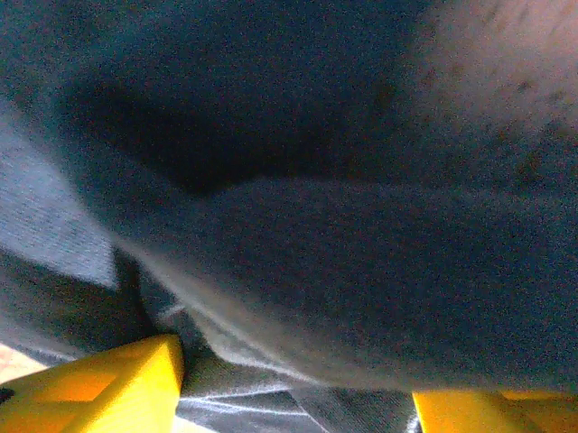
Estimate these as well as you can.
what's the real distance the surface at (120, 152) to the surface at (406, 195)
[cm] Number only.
5.2
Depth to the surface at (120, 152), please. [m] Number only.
0.064
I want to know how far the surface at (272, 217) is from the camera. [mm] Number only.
62
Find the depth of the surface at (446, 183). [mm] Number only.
61
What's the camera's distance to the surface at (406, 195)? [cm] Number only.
6.2
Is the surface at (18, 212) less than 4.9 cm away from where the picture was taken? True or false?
false
